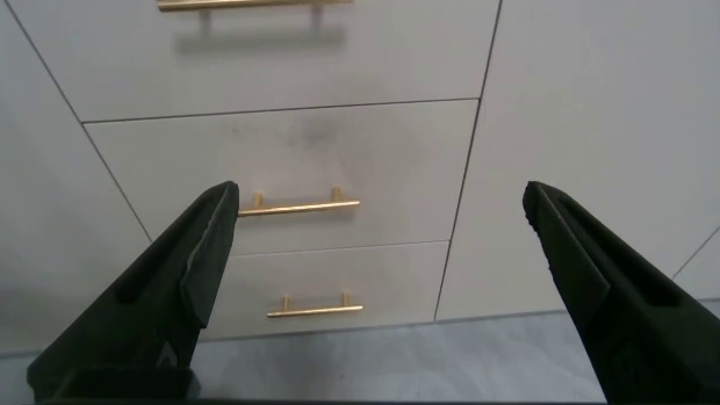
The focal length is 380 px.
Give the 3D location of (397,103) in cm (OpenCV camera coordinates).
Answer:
(3.5, -9.3, 35.6)

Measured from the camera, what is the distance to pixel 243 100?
0.34 metres

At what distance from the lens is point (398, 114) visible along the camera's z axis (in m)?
0.36

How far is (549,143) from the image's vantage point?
0.41 meters

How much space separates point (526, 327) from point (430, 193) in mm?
474

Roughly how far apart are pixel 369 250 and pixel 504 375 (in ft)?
1.31

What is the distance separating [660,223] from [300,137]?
1.659 feet

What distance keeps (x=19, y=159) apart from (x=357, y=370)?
583 millimetres

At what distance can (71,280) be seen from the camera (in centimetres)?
51.2

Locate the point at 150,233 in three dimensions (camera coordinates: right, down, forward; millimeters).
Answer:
(-252, 38, 454)

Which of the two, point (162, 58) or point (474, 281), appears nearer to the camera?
point (162, 58)

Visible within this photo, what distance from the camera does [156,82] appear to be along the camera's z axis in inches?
12.67

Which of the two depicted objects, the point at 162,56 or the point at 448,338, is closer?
the point at 162,56

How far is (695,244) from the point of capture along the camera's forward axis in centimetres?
56.8

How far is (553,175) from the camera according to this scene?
0.44 m

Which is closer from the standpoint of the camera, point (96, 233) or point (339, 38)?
point (339, 38)

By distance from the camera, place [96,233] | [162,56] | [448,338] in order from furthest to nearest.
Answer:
[448,338], [96,233], [162,56]

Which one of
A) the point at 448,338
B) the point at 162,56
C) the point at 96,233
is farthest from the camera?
the point at 448,338

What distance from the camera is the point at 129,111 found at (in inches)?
13.36

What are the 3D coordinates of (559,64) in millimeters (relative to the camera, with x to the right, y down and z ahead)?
(179, -124, 340)

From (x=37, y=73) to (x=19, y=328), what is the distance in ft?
1.67

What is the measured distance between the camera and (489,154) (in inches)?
16.09

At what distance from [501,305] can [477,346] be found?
0.436 ft
